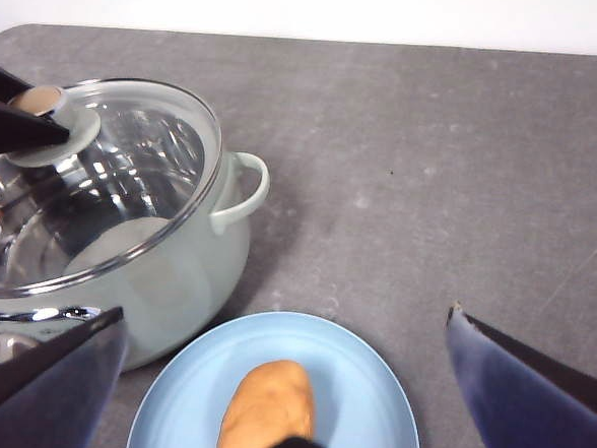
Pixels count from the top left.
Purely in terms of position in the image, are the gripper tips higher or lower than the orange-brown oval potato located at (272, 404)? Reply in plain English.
In the image, the gripper tips appear higher than the orange-brown oval potato located at (272, 404).
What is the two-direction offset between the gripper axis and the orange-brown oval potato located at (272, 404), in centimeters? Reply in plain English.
The sideways and vertical offset from the gripper's axis to the orange-brown oval potato located at (272, 404) is 1.0 centimeters left and 14.0 centimeters down.
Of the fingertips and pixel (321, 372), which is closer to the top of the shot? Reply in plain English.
The fingertips are nearer the top of the shot than pixel (321, 372).
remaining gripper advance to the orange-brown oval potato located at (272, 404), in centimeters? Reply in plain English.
The approach-axis offset between the TCP and the orange-brown oval potato located at (272, 404) is 12.1 centimeters.
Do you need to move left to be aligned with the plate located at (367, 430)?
No.
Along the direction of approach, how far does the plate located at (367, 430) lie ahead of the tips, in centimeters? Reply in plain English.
The axial distance from the jaws to the plate located at (367, 430) is 14.4 centimeters.
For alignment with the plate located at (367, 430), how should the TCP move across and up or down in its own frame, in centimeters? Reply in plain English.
The sideways and vertical offset from the gripper's axis to the plate located at (367, 430) is 5.8 centimeters right and 18.4 centimeters down.
